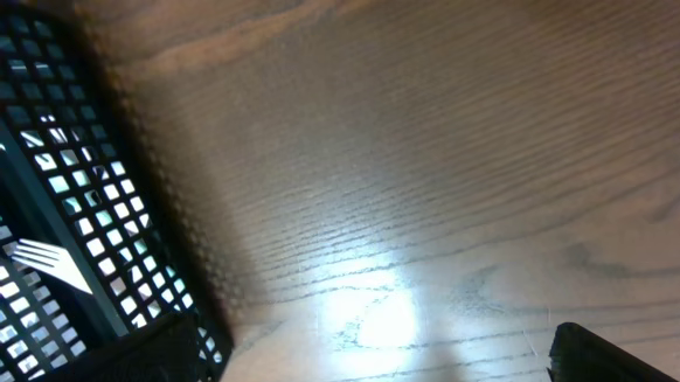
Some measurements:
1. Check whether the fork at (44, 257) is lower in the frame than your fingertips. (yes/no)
no
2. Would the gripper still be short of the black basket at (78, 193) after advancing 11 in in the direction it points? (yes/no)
no
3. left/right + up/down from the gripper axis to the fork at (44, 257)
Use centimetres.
23.1 cm to the left, 7.1 cm down
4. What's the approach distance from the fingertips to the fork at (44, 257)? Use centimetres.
about 15.3 cm
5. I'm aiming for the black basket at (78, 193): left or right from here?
left
